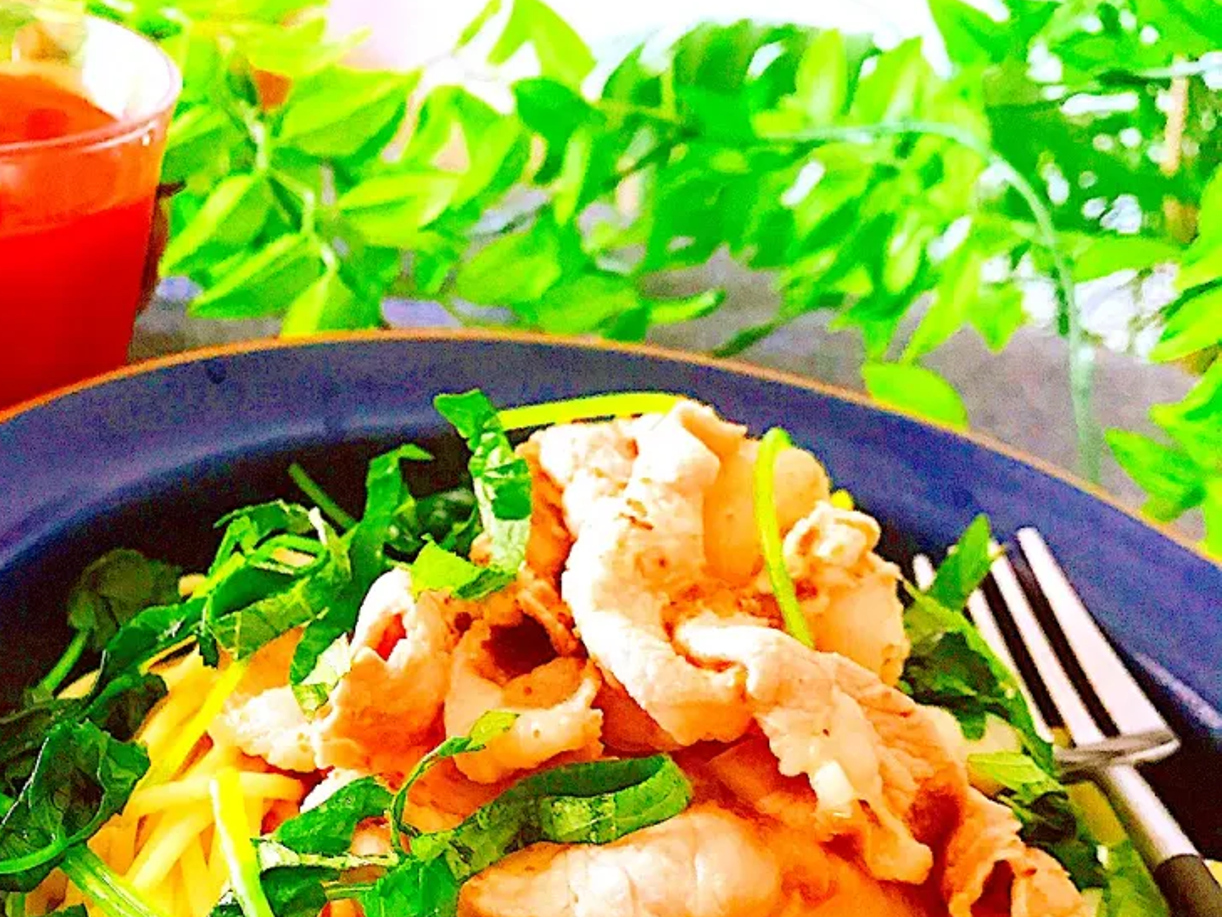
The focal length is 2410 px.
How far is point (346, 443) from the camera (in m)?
0.339
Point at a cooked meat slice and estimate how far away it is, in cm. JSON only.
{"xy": [639, 884], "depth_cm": 26.7}
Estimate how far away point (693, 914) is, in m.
0.267
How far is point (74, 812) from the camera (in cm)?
29.1
